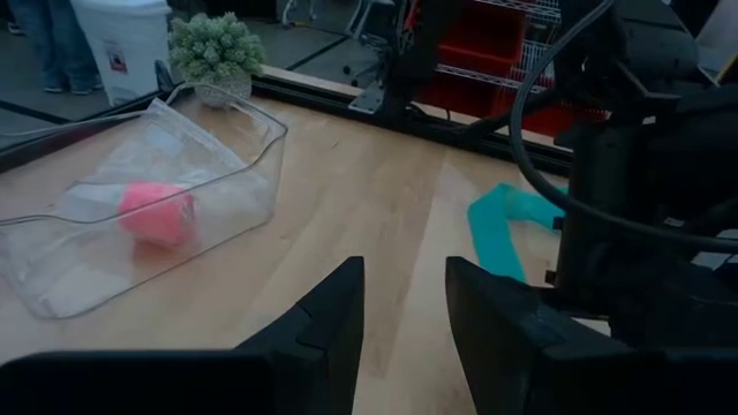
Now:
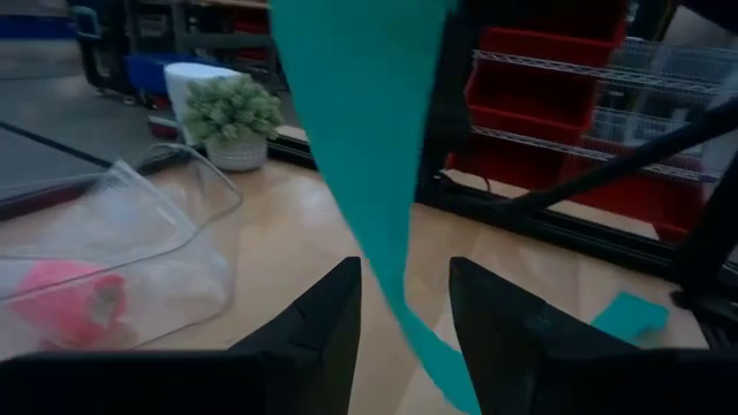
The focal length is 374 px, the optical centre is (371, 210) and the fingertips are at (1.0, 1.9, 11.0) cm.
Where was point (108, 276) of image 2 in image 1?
[188, 195]
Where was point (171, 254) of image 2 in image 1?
[233, 175]
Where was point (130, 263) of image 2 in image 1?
[202, 184]
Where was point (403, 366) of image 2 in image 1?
[405, 253]
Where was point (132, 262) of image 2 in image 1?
[203, 184]
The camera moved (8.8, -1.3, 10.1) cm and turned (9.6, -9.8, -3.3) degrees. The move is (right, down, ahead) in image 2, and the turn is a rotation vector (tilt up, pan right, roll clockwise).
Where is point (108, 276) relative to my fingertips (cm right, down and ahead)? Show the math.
Same point in image 1: (188, 195)
Lens distortion: small
Corrected for the turn = (188, 195) rotated by (-9.6, 9.8, 3.3) degrees = (261, 249)
Disparity in x = 261 - 108 = 153 px
Pixels from centre = 261 - 371 = -110 px
Depth = (focal length * move right - pixels from centre * move ahead) / disparity = (374 * 8.8 - (-110) * 10.1) / 153 = (3291.2 - (-1111)) / 153 = 4402.2 / 153 = 28.8 cm
Right of the camera ≈ -20.5 cm
Down from the camera ≈ 5.1 cm
From the fingertips = (right, down, depth) - fingertips = (-20.5, 5.1, 28.8) - (1.0, 1.9, 11.0) = (-21.5, 3.2, 17.8) cm
Between the fingers? no
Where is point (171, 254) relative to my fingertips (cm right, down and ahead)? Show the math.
Same point in image 1: (233, 175)
Lens distortion: small
Corrected for the turn = (233, 175) rotated by (-9.6, 9.8, 3.3) degrees = (303, 232)
Disparity in x = 303 - 171 = 132 px
Pixels from centre = 303 - 371 = -68 px
Depth = (focal length * move right - pixels from centre * move ahead) / disparity = (374 * 8.8 - (-68) * 10.1) / 132 = (3291.2 - (-686.8)) / 132 = 3978 / 132 = 30.1 cm
Right of the camera ≈ -16.2 cm
Down from the camera ≈ 3.5 cm
From the fingertips = (right, down, depth) - fingertips = (-16.2, 3.5, 30.1) - (1.0, 1.9, 11.0) = (-17.2, 1.6, 19.1) cm
Between the fingers? no
